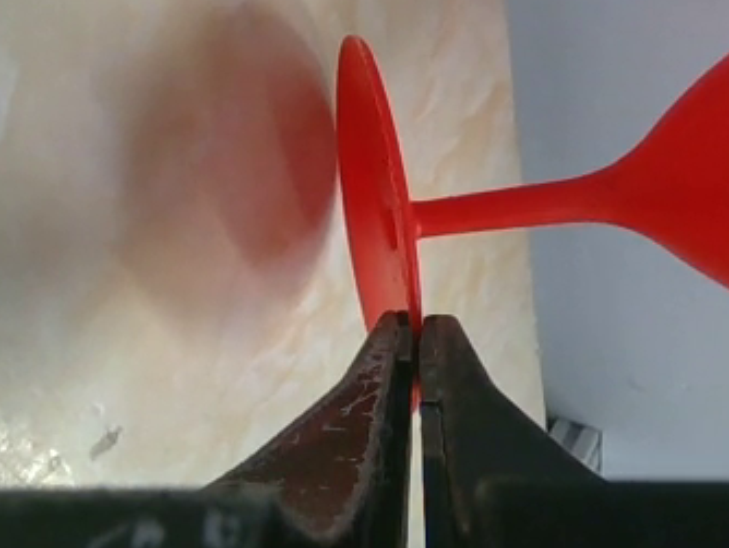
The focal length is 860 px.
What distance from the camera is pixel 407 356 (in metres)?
0.128

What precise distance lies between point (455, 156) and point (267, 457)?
18.1cm

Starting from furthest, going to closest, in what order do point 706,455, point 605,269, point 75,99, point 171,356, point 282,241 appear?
point 706,455 → point 605,269 → point 282,241 → point 171,356 → point 75,99

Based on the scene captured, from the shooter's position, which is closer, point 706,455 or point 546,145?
point 546,145

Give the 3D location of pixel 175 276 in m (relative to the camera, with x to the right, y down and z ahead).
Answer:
(-0.036, 0.000, 0.170)

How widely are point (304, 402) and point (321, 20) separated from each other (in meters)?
0.098

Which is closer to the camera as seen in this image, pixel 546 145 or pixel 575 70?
pixel 575 70

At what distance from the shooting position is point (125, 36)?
0.463 feet

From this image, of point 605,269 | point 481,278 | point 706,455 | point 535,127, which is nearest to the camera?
point 481,278

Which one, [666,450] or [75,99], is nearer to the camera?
[75,99]

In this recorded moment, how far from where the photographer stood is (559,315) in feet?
1.494

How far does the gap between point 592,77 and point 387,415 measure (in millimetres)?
250

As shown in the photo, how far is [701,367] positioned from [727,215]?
0.286 meters

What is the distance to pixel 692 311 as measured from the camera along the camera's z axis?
0.392 m

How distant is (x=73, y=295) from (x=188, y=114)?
38mm

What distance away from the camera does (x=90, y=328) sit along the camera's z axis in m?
0.155

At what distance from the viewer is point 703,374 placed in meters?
0.424

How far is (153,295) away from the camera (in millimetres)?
166

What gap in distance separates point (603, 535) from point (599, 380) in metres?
0.467

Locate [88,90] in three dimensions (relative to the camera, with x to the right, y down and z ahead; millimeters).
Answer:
(-44, -29, 138)

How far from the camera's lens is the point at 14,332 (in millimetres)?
141

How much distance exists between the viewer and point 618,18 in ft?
0.970

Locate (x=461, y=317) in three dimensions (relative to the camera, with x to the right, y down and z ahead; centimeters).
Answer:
(3.5, 1.5, 30.2)
